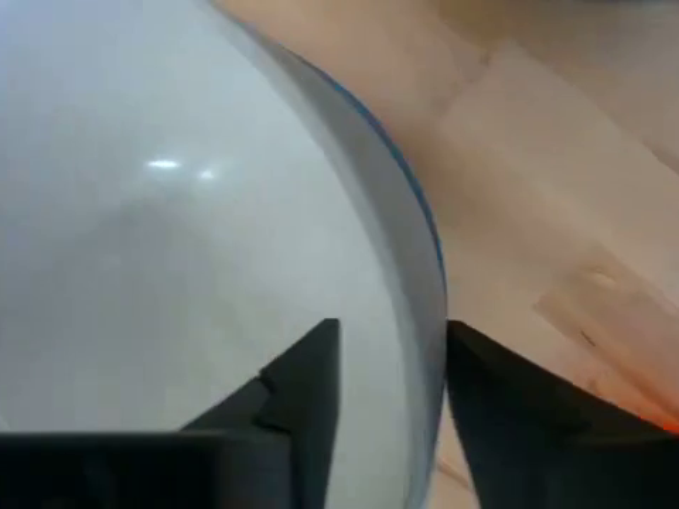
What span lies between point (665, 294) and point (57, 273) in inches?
9.95

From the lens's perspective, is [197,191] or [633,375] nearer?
[197,191]

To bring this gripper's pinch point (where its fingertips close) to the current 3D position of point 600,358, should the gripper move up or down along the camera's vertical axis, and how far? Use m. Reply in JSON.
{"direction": "down", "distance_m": 0.032}

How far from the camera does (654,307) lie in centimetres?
21.3

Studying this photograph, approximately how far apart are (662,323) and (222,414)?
9.01 inches

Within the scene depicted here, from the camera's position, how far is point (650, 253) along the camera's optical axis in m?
0.208

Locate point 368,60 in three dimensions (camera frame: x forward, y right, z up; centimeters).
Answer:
(20.8, 1.3, 8.8)

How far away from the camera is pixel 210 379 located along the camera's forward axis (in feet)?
0.506

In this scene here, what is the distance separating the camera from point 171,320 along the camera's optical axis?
155 millimetres

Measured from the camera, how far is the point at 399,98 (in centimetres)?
21.0

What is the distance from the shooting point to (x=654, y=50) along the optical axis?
18.9 centimetres

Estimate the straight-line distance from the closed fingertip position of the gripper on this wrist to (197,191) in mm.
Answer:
82

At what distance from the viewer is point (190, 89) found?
0.421 ft

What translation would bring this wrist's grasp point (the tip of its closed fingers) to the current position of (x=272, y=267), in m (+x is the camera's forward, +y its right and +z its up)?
(0.039, -0.034, 0.016)

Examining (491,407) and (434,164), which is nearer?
(491,407)

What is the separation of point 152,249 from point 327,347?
0.090 m

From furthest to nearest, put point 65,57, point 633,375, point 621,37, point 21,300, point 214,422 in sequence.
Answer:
1. point 633,375
2. point 621,37
3. point 21,300
4. point 65,57
5. point 214,422

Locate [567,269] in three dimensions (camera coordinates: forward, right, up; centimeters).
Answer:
(21.5, 10.9, -0.7)

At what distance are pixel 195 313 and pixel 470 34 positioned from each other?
0.535 feet

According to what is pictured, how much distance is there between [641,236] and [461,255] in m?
0.082

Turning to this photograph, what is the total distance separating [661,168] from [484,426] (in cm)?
18.1

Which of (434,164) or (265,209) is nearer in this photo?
(265,209)

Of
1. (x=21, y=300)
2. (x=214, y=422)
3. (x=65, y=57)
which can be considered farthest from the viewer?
(x=21, y=300)

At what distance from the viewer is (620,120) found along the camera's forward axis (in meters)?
0.197

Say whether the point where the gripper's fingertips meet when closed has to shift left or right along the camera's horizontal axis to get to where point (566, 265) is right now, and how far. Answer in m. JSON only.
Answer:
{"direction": "right", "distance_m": 0.095}

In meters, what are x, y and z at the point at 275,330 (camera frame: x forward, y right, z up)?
(0.151, -0.021, -0.025)

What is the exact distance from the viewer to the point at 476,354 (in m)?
0.083
